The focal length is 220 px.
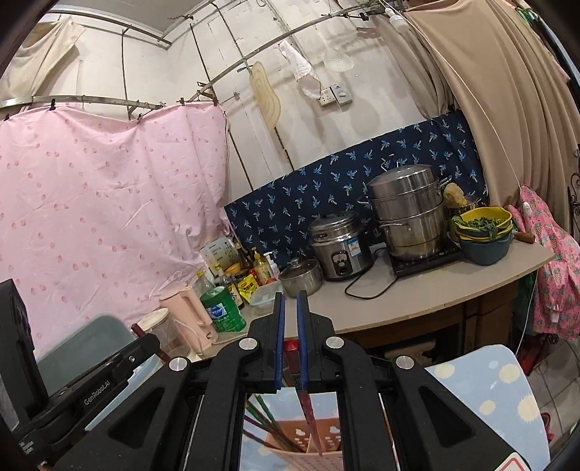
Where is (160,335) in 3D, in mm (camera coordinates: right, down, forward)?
(-404, 307, 567)

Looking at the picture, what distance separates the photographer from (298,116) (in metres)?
1.154

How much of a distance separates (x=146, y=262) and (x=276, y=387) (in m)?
0.893

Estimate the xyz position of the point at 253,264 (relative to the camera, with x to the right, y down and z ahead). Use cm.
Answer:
(-19.5, 15.4, 118.7)

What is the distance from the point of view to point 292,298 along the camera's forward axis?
0.966 metres

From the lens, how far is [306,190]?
1148 millimetres

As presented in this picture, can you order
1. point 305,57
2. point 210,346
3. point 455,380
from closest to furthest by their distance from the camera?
point 455,380, point 210,346, point 305,57

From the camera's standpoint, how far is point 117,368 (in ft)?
0.302

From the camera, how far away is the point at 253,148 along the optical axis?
4.206 ft

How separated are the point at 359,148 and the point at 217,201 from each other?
82.0 centimetres

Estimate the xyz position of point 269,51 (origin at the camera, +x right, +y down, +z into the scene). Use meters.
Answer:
(-0.131, -1.161, 1.068)

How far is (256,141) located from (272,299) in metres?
0.919

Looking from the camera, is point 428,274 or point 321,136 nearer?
point 428,274

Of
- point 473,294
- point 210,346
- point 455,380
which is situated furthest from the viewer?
point 210,346

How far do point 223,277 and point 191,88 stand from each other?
1.271 m

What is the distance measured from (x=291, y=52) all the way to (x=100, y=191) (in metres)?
1.041

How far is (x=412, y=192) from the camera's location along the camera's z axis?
662 millimetres

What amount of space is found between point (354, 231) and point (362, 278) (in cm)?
19.7

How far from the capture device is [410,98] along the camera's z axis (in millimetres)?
943

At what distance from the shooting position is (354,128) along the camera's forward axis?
1086mm

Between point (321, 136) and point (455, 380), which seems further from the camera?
point (321, 136)

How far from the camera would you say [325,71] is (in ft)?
3.387

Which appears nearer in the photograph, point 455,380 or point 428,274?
point 455,380
